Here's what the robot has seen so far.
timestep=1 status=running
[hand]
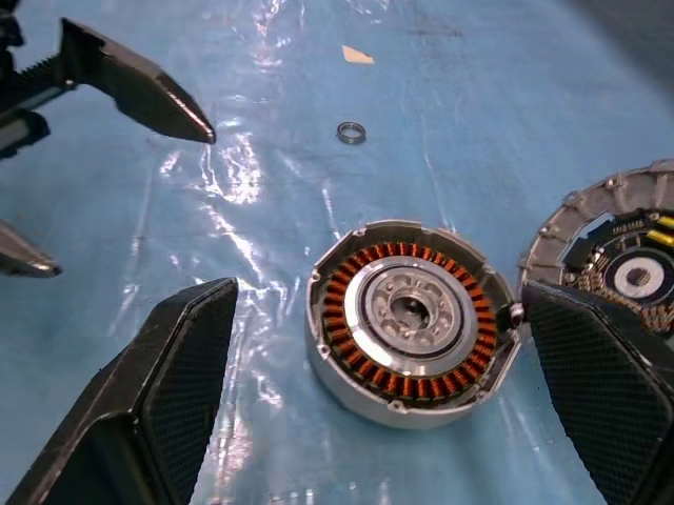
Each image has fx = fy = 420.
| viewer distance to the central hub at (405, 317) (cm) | 18 |
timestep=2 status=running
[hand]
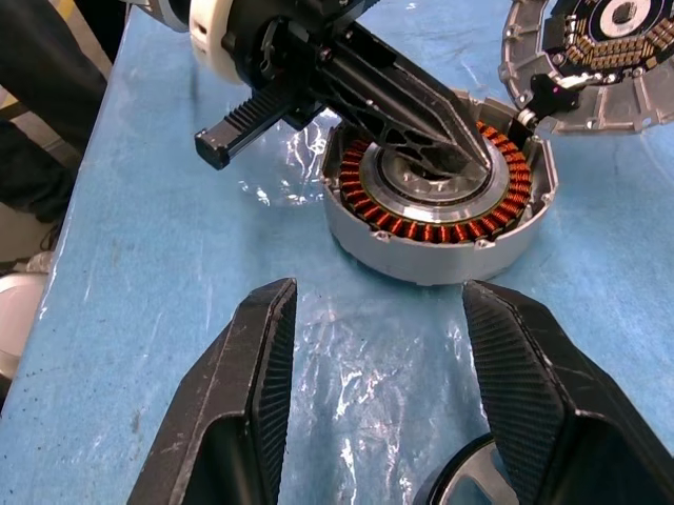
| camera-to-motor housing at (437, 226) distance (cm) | 15 |
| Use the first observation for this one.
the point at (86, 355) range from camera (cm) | 19 |
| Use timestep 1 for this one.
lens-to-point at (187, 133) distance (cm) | 16 |
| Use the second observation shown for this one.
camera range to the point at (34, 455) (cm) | 15 |
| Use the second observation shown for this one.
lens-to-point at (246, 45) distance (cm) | 14 |
